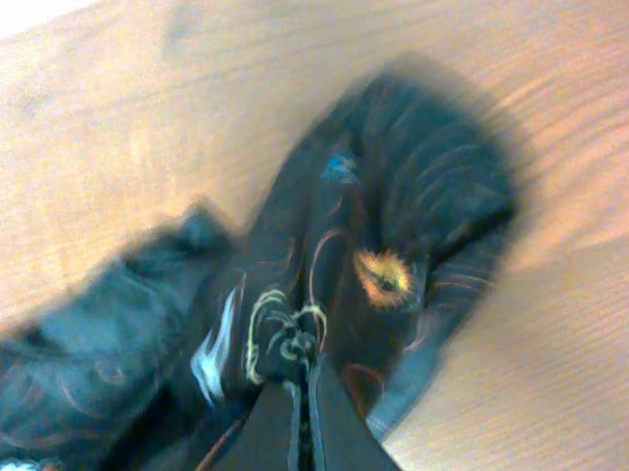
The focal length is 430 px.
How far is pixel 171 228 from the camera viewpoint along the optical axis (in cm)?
28.7

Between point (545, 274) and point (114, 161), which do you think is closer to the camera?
point (545, 274)

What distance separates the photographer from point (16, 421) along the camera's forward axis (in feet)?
0.813

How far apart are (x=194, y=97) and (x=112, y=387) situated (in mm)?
206

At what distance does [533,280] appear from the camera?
262 millimetres

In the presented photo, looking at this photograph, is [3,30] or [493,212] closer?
[493,212]

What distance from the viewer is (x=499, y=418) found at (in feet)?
0.800

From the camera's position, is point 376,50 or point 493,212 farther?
point 376,50

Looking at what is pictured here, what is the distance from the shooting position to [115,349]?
259 millimetres

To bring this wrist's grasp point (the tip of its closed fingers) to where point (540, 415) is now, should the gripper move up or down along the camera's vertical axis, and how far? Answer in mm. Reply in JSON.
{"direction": "down", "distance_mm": 67}

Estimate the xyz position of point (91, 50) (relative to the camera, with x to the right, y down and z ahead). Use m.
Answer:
(-0.178, -0.148, 0.330)

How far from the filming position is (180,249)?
27.8 centimetres

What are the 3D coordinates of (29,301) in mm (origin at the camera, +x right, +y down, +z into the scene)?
(-194, 45, 281)

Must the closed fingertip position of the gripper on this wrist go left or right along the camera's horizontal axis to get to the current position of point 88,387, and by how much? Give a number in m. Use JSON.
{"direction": "left", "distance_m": 0.133}

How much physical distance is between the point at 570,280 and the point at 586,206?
0.050m

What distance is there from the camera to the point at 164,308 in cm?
26.6

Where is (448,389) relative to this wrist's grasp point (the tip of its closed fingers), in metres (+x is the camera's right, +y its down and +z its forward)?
(0.081, 0.055, 0.155)

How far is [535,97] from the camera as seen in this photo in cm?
29.3

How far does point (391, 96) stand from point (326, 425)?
267mm

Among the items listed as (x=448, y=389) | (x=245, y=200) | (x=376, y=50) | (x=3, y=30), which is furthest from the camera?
(x=3, y=30)

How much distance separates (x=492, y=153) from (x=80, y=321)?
28.8 centimetres

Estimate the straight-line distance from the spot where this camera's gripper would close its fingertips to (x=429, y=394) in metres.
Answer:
0.180

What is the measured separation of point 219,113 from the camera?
1.009 ft

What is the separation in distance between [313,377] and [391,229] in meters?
0.188

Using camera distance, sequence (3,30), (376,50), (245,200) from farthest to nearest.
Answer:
(3,30) → (376,50) → (245,200)

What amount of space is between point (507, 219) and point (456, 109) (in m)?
0.083

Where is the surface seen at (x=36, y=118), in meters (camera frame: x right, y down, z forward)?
(-0.215, -0.090, 0.318)
